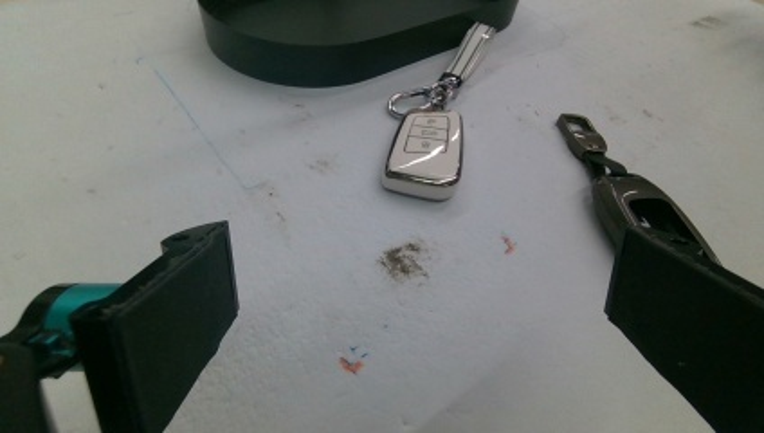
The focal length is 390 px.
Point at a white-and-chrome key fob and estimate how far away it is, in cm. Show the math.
Pixel: (422, 168)
Edges: (394, 144), (460, 160)
Size in pixels = √((460 − 394)² + (160 − 144)²) = 68 px
Physical size ≈ 3.7 cm
Depth = focal length × physical size ÷ size in pixels = 390 × 3.7 ÷ 68 = 21.2 cm
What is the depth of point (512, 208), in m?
0.21
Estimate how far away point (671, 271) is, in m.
0.08
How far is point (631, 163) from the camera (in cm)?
25.1
